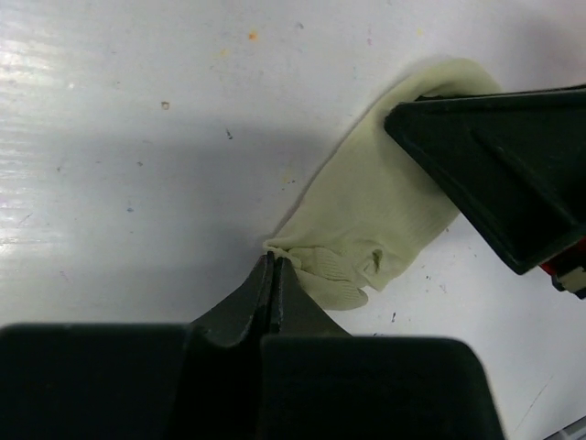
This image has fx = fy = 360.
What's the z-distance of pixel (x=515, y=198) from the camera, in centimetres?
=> About 13.2 cm.
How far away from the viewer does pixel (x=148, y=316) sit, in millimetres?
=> About 144 mm.
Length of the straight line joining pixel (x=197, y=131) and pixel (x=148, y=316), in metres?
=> About 0.076 m.
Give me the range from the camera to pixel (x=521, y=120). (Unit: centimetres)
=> About 12.7 cm.
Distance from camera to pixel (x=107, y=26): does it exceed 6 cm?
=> Yes.
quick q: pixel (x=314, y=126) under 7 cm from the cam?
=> No.
